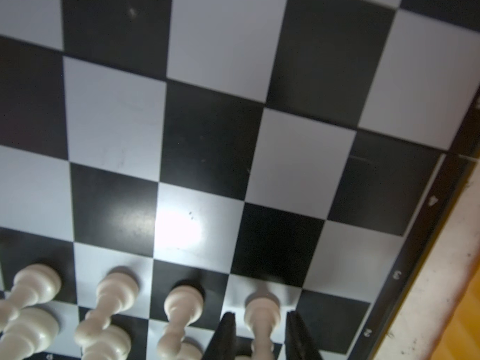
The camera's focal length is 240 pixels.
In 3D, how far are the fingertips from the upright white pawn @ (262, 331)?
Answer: 0.003 metres.
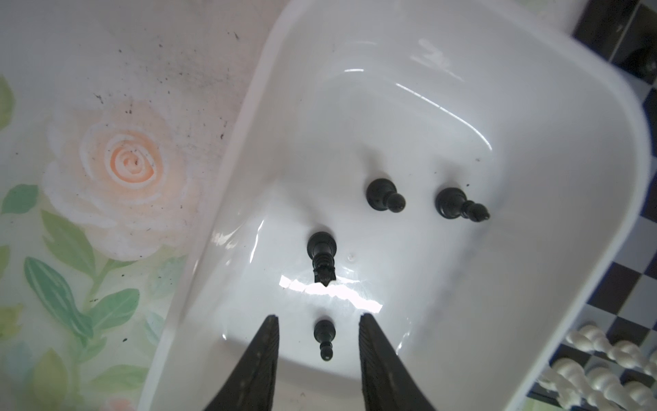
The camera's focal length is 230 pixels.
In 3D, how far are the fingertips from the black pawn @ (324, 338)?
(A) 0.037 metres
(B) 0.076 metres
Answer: (B) 0.076 metres
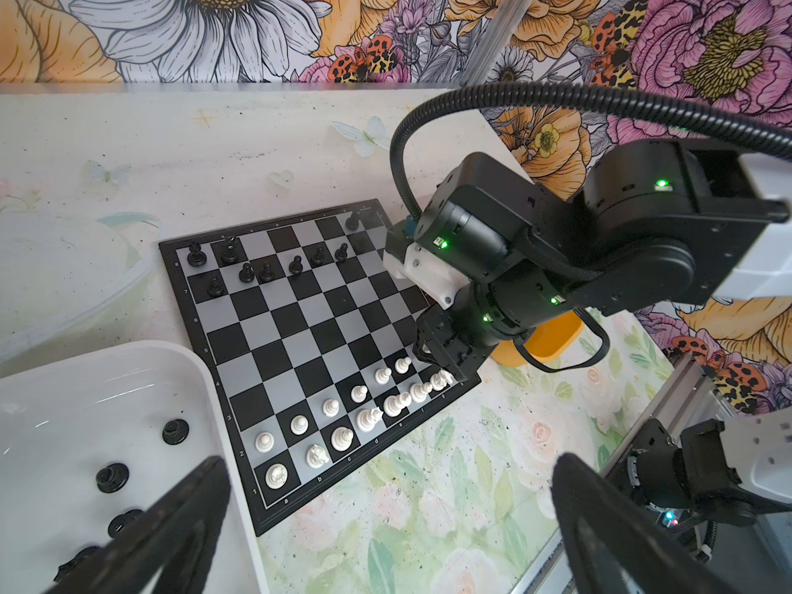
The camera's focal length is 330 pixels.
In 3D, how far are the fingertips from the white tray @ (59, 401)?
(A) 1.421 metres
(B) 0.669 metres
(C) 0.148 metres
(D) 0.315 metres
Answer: (D) 0.315 metres
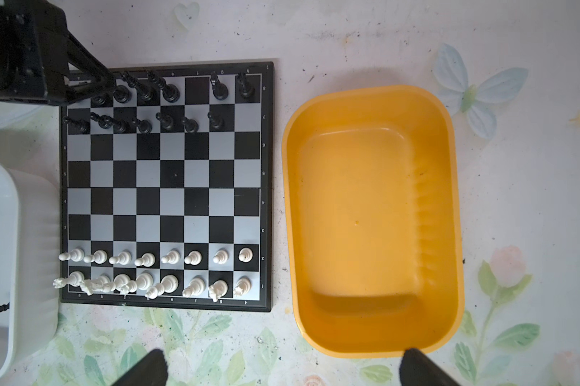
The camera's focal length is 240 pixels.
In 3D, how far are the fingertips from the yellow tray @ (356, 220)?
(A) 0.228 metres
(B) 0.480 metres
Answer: (A) 0.228 metres
